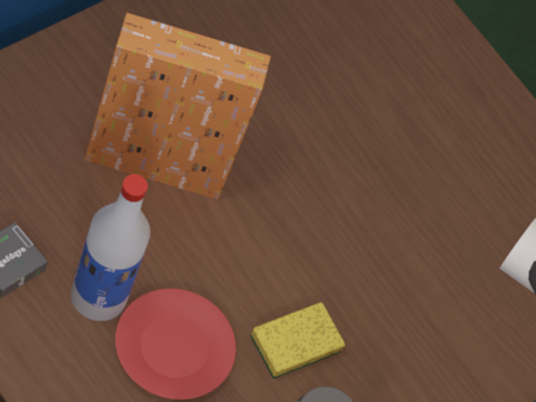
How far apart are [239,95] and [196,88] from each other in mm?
57

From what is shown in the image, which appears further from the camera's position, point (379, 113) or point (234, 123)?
point (379, 113)

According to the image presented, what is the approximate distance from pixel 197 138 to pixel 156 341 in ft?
0.906

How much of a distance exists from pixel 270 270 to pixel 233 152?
183 millimetres

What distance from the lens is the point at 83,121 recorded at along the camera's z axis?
9.663 feet

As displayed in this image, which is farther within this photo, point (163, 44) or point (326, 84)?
point (326, 84)

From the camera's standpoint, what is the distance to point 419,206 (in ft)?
9.836

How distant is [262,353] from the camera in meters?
2.816

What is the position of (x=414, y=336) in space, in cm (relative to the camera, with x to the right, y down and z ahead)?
(20.2, 18.6, 289.2)

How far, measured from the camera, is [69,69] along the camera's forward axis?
2983 millimetres

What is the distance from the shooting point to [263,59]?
8.886ft

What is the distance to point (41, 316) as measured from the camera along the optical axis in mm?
2784

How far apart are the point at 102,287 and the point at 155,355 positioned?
13.3cm

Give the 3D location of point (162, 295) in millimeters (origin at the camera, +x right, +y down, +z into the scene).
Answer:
(-142, 127, 2823)

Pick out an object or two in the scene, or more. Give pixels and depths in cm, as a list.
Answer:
- sponge (297,340): 282.2 cm
- plate (175,343): 280.2 cm

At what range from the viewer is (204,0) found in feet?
10.149

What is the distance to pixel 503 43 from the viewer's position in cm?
417.4

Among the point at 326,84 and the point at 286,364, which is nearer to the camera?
the point at 286,364
